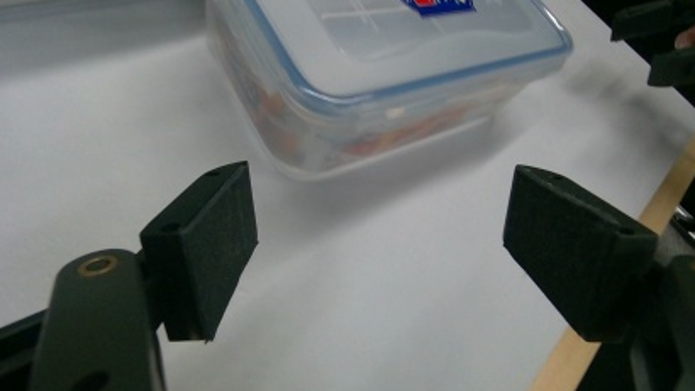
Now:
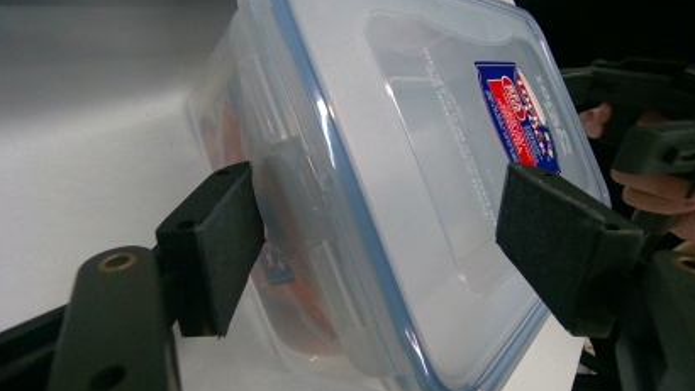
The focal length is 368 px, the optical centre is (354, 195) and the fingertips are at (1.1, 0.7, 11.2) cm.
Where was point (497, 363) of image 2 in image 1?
[380, 91]
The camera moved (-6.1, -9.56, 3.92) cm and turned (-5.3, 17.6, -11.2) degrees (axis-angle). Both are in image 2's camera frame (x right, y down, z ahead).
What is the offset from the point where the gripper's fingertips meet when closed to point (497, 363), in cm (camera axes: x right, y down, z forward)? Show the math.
In image 1: (380, 91)
Lens distortion: small
Without the rotation = (380, 91) rotated by (5.3, -17.6, 11.2) degrees = (290, 47)
Disparity in y = 47 − 363 = -316 px
Pixels from centre = 47 − 195 = -148 px
Depth = (focal length × move down − pixels from centre × move ahead) / disparity = (368 × (-9.56) − (-148) × 3.92) / (-316) = (-3518.08 − (-580.16)) / (-316) = -2937.92 / (-316) = 9.3 cm
Right of the camera = (x − centre x) × depth / focal length = (497 − 354) × 9.3 / 368 = 3.6 cm
Down from the camera = (y − centre y) × depth / focal length = (363 − 195) × 9.3 / 368 = 4.2 cm
From the fingertips = (right, down, depth) − fingertips = (3.6, 4.2, 9.3) − (1.1, 0.7, 11.2) = (2.5, 3.5, -1.9) cm
If I closed now, would that point be between the fingertips? no
